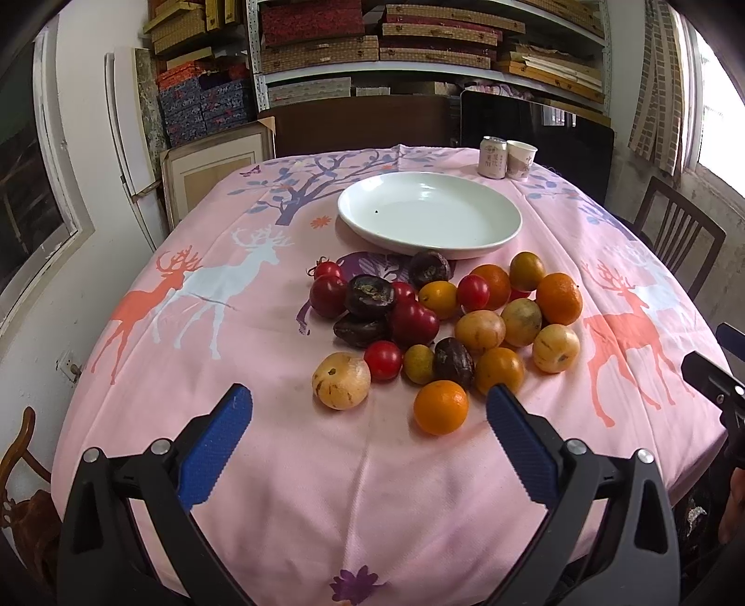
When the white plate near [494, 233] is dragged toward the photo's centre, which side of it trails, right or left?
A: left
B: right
B
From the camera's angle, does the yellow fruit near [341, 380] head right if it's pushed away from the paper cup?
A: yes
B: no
B
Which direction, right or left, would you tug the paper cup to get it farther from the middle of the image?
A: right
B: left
A
